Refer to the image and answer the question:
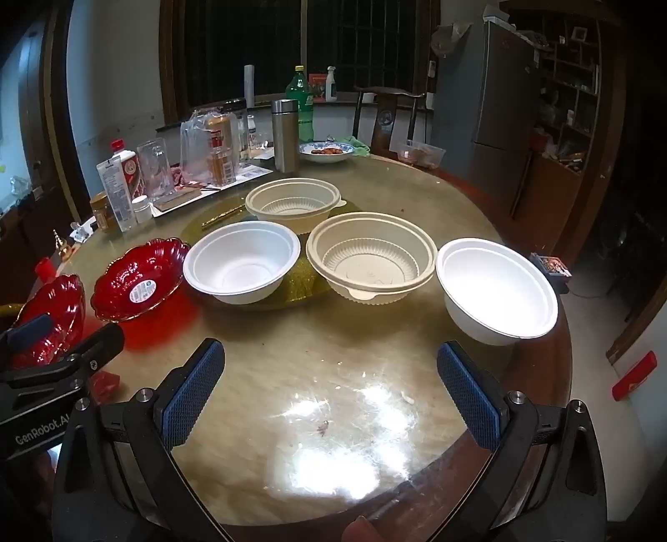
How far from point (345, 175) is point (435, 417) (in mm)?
585

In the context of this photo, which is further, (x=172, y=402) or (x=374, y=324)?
(x=374, y=324)

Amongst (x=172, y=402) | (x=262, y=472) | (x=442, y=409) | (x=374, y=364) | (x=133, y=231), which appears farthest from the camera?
(x=133, y=231)

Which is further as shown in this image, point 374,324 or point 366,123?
point 366,123

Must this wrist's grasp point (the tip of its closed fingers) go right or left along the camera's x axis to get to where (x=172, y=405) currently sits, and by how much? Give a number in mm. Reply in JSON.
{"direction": "left", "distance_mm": 51}

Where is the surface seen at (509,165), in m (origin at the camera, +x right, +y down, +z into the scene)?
(1.160, -0.695, 1.266)

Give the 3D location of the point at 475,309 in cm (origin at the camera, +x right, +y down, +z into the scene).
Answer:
(17.1, 4.3, 26.8)

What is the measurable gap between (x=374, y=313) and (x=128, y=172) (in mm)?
560

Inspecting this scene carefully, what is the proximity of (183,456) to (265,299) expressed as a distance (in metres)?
0.20

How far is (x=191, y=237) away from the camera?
388 millimetres

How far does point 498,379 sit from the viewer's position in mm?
227

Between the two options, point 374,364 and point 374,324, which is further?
point 374,324

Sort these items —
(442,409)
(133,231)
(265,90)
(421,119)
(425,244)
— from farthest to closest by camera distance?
(421,119) > (265,90) > (133,231) > (425,244) > (442,409)

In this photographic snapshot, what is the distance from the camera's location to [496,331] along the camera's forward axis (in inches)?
6.95

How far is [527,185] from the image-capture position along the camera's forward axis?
1425 mm

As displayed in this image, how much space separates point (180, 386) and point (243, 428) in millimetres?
165

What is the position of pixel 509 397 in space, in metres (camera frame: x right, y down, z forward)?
(0.061, 0.043, 0.064)

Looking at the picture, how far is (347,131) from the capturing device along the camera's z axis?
1582 mm

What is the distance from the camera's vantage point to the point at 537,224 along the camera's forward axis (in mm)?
1442

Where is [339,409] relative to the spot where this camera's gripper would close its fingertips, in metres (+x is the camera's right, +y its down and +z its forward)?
(0.008, 0.091, 0.086)

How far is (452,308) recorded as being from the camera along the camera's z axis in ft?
0.76

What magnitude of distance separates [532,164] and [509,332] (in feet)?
6.42

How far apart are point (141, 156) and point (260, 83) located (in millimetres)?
1287

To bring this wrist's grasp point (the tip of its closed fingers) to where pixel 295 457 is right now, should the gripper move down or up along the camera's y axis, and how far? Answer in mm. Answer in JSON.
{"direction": "down", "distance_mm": 123}

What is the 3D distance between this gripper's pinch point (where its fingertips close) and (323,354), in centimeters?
14.1

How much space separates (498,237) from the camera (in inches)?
17.72

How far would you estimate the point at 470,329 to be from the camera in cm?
21.3
